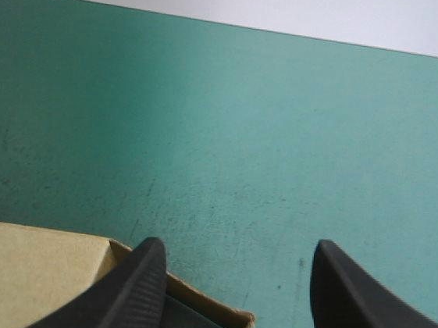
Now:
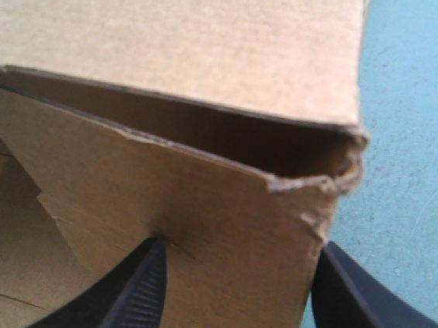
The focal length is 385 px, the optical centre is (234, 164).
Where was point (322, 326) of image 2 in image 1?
on the gripper
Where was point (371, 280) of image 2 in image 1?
on the gripper
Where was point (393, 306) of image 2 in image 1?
on the gripper
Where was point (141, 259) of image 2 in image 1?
on the gripper
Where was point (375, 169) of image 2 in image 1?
[168, 220]
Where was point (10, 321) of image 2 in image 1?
out of view
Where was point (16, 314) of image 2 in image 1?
out of view
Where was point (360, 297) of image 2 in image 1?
on the gripper
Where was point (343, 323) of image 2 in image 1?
on the gripper
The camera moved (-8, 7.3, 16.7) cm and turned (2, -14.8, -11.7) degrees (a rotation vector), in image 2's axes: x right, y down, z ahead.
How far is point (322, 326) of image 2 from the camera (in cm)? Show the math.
Match in image 1: it moves with the camera, so can't triangulate
Depth ~ 10.9 cm
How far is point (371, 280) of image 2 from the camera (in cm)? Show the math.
Match in image 1: it moves with the camera, so can't triangulate
Depth ~ 9.4 cm
